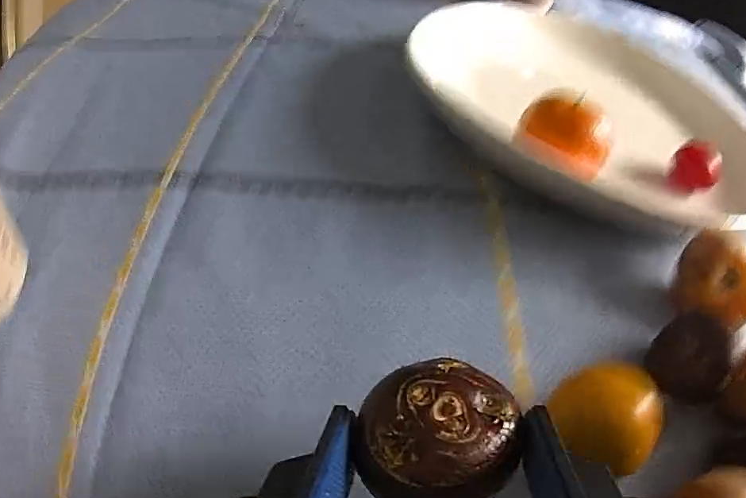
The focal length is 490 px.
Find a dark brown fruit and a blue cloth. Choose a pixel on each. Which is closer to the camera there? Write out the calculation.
Dark brown fruit: at (438, 451), depth ≈ 10.3 cm
Blue cloth: at (319, 244), depth ≈ 19.4 cm
Depths: 10.3 < 19.4
Closer to the camera: dark brown fruit
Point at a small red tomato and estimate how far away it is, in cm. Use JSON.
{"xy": [698, 164], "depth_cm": 24.8}
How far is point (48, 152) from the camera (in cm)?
20.0
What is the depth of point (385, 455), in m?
0.103
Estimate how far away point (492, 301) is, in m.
0.193
